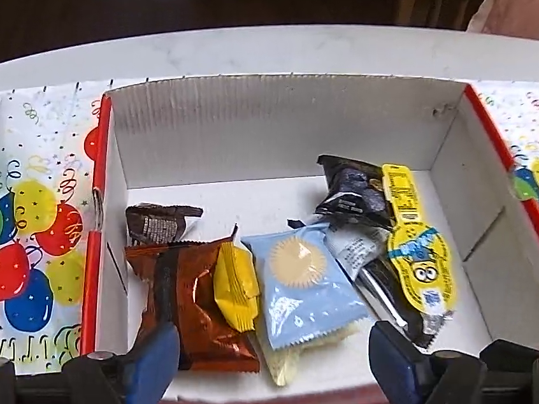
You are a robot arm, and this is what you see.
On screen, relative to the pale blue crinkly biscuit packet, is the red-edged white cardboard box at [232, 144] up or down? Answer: up
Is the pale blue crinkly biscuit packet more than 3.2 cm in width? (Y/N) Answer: Y
